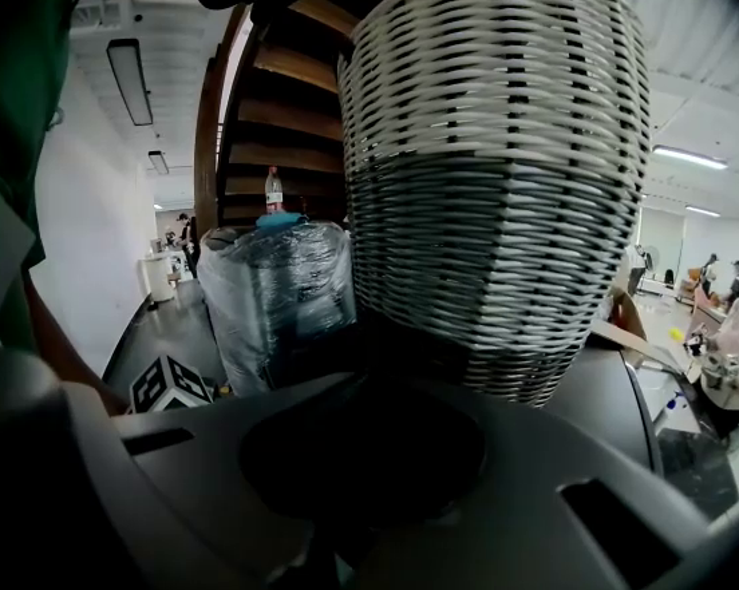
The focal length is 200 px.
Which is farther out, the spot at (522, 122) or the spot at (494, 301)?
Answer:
spot at (494, 301)
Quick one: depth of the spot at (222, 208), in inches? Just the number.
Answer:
47.5
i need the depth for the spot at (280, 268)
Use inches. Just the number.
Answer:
23.4
